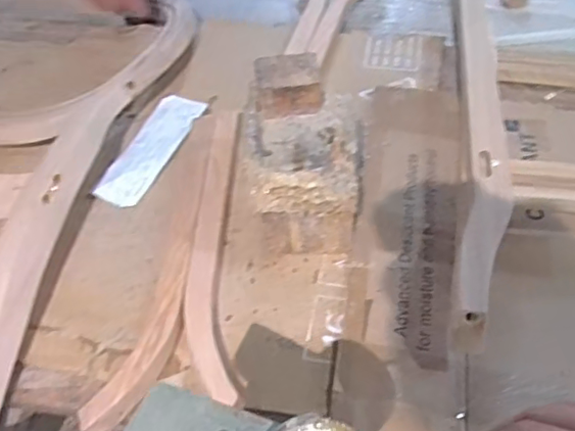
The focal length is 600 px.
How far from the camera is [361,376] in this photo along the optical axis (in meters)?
0.61

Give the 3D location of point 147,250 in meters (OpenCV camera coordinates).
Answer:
(-0.167, 0.042, 0.726)

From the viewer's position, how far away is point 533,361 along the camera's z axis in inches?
24.28

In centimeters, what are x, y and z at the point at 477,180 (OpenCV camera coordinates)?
(21.4, -4.0, 67.2)

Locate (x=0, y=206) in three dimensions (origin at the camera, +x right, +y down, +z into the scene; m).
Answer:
(-0.339, -0.010, 0.724)

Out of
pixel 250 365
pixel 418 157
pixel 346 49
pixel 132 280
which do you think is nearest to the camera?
pixel 250 365

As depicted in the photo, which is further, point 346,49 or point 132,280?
point 346,49

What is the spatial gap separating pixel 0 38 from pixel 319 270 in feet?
2.25

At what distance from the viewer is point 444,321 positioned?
2.117ft

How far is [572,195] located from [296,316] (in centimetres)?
34.1

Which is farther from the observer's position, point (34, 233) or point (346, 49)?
point (346, 49)

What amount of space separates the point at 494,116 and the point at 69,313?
1.809 ft

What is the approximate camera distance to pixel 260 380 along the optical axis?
627mm

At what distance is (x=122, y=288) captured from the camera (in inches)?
27.71

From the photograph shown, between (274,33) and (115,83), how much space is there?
275mm

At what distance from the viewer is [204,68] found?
3.040ft

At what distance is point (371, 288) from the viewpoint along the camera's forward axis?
2.215 ft

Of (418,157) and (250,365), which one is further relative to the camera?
(418,157)

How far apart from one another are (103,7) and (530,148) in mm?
779

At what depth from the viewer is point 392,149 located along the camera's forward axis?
0.80 m

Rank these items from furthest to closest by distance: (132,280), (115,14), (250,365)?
(115,14) → (132,280) → (250,365)

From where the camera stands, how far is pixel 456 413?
595 millimetres

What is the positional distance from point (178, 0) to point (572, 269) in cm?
82.8
